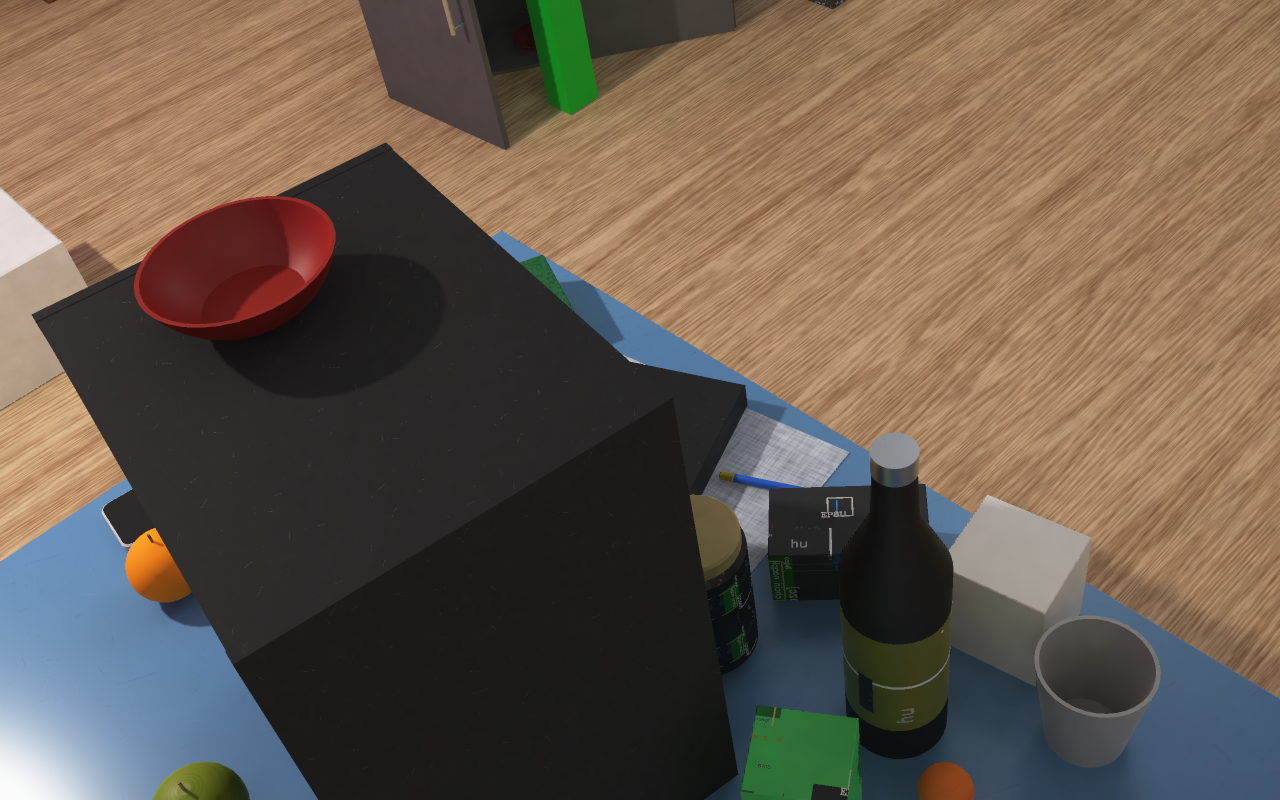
I want to know how far the cup at (1094, 683) is from the camera. Report lengths in cm.
~99 cm.
Determine whether the bowl at (237, 268) is positioned at a distance of less than 40 cm from the camera. (Y/N)
N.
Which one is farther, camera-wise: the box at (1014, 584) or point (243, 632)?
The box at (1014, 584).
camera to the bottle at (896, 611) distance pls
Report lengths in cm.
~86 cm.
